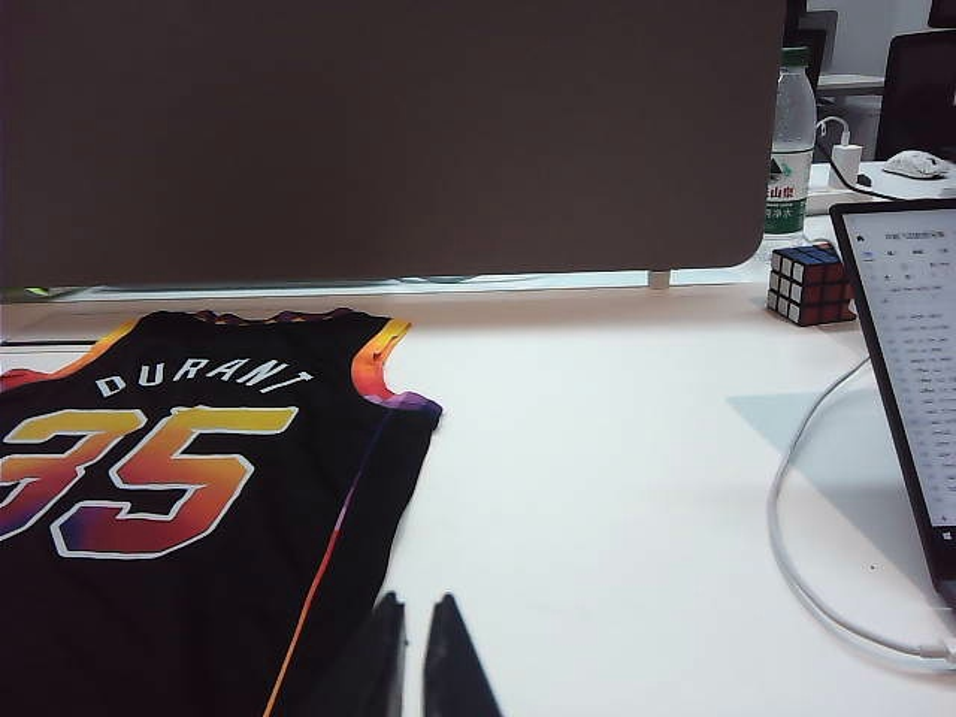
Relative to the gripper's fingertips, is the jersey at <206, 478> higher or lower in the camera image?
The jersey at <206, 478> is higher in the camera image.

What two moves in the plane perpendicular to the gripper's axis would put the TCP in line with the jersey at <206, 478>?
Shift 17.6 cm to the left and 21.3 cm down.

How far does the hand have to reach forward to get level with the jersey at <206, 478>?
Still 26.6 cm.

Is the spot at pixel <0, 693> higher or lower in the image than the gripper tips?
In the image, the spot at pixel <0, 693> appears lower than the gripper tips.

